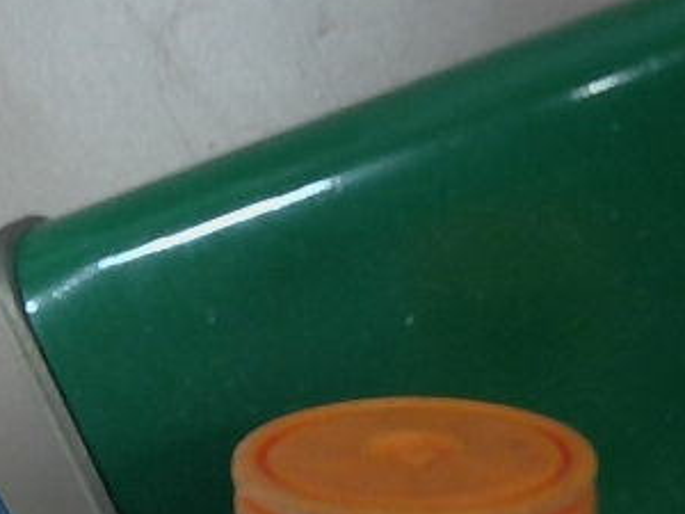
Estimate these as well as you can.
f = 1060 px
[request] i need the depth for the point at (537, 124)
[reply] 16.2 centimetres
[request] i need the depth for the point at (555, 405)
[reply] 17.5 centimetres
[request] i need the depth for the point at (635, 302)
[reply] 16.6 centimetres
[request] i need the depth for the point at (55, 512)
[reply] 30.3 centimetres
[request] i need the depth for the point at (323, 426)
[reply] 14.1 centimetres
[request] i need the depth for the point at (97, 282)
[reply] 18.7 centimetres
